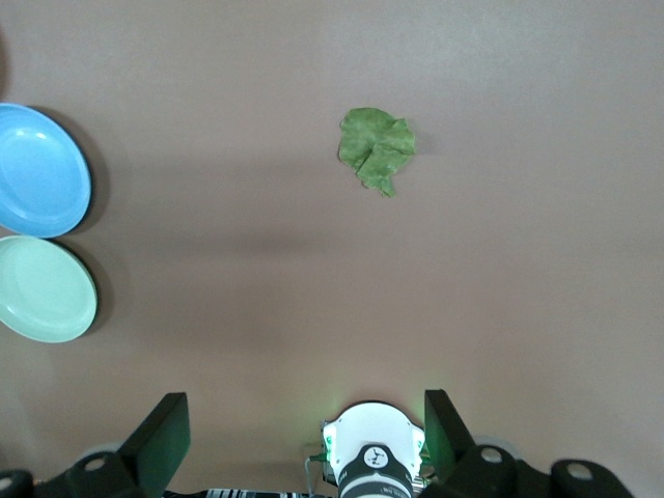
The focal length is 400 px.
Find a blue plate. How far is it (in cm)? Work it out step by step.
Position in the image: (45, 175)
Endpoints: (45, 115), (45, 237)
Span in pixels = 237 - 115 = 122 px
Actual span ~ 18.6 cm
Depth = focal length * actual span / span in pixels = 400 * 18.6 / 122 = 61.0 cm
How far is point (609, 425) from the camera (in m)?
0.705
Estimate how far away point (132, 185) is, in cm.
60.9
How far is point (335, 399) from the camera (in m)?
0.727
